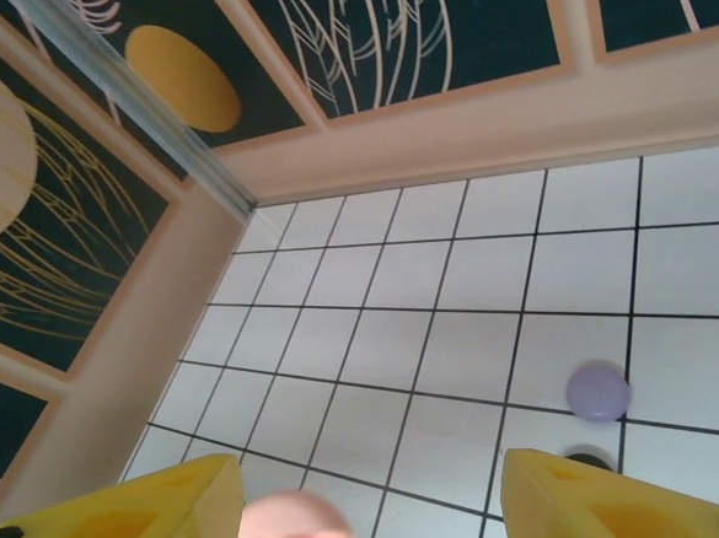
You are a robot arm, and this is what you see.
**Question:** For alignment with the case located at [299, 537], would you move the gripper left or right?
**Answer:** left

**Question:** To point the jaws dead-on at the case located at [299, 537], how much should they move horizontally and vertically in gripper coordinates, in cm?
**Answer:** left by 2.1 and down by 6.3

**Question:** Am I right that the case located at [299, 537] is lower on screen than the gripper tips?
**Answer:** yes

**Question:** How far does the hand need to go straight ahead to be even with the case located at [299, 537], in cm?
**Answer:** 3.4

